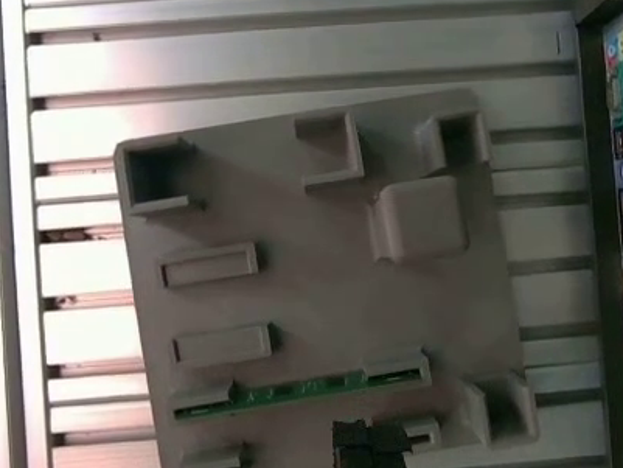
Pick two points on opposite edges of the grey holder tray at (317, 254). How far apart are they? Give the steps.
Actual size ≈ 21.6 cm
Opposite edges: (139, 319), (506, 262)
Apparent size = √((506 - 139)² + (319 - 262)²) = 371 px
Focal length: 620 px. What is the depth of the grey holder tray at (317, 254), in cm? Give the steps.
Depth = focal length · actual size / apparent size = 620 · 21.6 / 371 = 36.1 cm
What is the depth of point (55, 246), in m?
0.36
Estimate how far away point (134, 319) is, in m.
0.36
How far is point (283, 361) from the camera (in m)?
0.36
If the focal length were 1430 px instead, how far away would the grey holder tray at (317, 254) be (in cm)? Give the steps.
Depth = focal length · actual size / apparent size = 1430 · 21.6 / 371 = 83.3 cm
